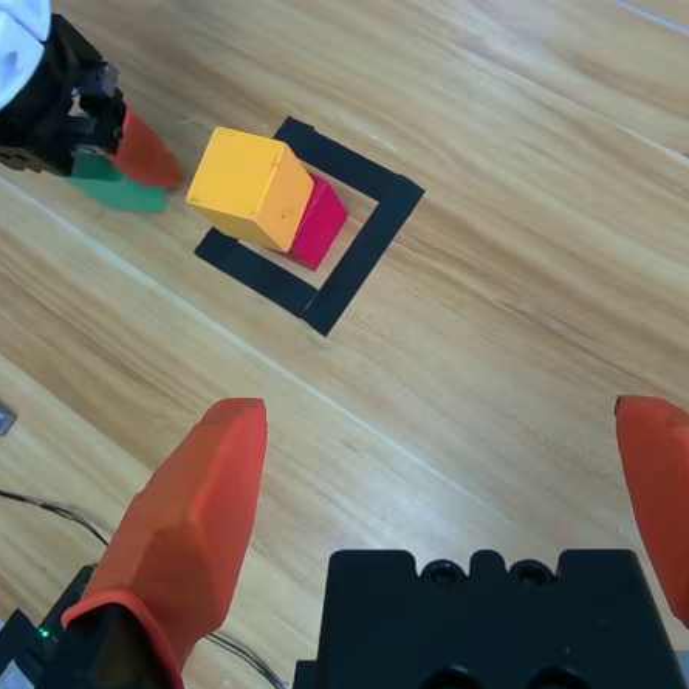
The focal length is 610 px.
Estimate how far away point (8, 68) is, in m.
0.244
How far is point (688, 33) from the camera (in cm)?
34.1
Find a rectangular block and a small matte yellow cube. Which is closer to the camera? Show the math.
Rectangular block: pixel (322, 220), depth ≈ 32.9 cm
Small matte yellow cube: pixel (251, 186), depth ≈ 27.7 cm
Depths: 27.7 < 32.9
Answer: small matte yellow cube
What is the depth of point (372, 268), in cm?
34.7
